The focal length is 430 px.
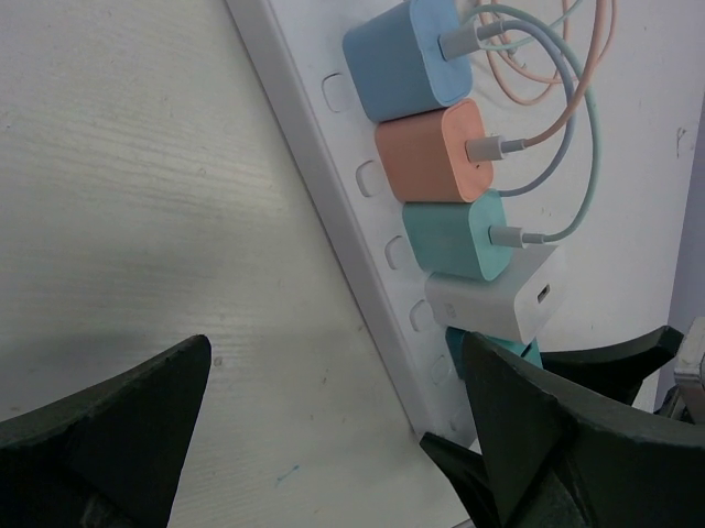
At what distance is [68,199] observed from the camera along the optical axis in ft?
0.506

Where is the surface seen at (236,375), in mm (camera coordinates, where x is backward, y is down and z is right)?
(-205, 52, -59)

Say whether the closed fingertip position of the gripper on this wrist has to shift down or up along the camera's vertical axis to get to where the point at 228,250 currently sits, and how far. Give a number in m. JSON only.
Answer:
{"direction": "up", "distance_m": 0.032}

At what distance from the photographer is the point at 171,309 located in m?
0.182

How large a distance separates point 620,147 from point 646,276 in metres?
0.208

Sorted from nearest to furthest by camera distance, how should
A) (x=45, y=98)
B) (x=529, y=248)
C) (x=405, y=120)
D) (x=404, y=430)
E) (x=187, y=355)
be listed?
(x=187, y=355) → (x=45, y=98) → (x=405, y=120) → (x=529, y=248) → (x=404, y=430)

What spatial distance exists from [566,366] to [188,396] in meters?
0.239

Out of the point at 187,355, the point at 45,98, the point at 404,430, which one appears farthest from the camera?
the point at 404,430

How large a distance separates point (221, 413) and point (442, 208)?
14.1 cm

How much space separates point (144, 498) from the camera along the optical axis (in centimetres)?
10.0

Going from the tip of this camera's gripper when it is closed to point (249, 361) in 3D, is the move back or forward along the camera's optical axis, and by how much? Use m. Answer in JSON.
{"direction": "forward", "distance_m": 0.060}

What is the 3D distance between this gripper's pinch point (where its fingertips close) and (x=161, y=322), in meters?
0.082

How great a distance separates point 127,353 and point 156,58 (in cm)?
11.8

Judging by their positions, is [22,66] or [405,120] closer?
[22,66]

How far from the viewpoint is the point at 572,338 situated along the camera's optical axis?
1.468 feet

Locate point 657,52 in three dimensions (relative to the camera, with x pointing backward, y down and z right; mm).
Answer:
(-509, -259, 357)

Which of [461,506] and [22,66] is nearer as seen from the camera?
[22,66]

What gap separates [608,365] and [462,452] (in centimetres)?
10.3

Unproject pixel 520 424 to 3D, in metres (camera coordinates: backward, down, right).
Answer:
(-0.098, 0.036, 0.037)

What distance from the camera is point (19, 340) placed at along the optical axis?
150mm

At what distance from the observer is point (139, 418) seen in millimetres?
97

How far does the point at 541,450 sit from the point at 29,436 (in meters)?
0.094

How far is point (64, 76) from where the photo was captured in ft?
0.490

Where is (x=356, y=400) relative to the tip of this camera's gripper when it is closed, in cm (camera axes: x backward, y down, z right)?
(-10.9, 5.6, 0.6)

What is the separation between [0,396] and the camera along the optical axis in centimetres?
14.8

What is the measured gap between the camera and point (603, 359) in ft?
0.849

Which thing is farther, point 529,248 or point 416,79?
point 529,248
